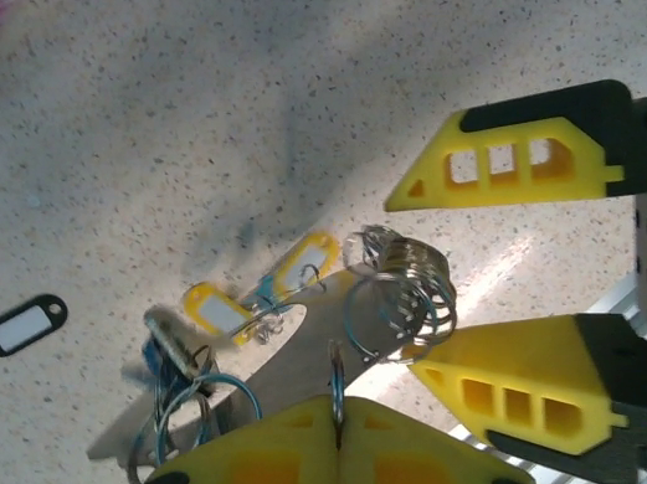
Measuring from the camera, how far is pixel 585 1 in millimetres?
301

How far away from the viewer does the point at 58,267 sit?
278 mm

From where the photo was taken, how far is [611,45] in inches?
12.07

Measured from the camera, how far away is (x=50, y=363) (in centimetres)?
28.4

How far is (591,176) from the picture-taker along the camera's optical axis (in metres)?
0.109

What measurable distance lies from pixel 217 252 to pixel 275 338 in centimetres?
6.3

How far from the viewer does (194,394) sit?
295 millimetres

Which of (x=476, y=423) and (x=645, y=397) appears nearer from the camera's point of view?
(x=645, y=397)

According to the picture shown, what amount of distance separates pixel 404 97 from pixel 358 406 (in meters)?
0.243

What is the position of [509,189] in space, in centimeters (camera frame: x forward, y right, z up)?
(12.0, 4.7, 1.3)

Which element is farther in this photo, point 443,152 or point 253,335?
point 253,335

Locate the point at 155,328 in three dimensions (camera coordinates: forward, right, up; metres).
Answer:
(0.288, -0.100, -0.051)

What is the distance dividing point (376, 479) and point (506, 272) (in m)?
0.269

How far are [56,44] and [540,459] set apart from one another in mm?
298

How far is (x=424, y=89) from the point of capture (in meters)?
0.294

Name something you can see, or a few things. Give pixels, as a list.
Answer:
- keyring [338, 380]

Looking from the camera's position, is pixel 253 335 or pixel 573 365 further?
pixel 253 335

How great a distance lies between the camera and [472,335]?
16.0 centimetres
